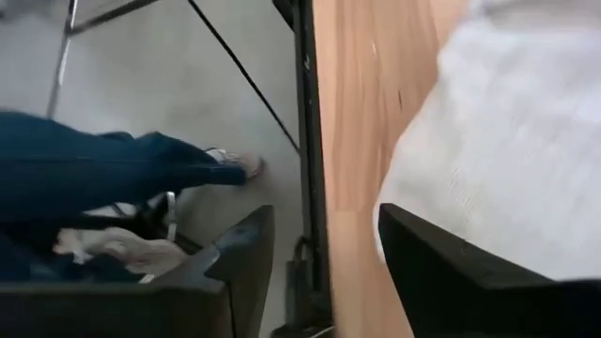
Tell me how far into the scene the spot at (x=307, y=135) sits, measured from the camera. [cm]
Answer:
25.6 centimetres
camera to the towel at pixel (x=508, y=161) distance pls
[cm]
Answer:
16.5 centimetres
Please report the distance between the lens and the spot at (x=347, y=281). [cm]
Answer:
21.3 centimetres
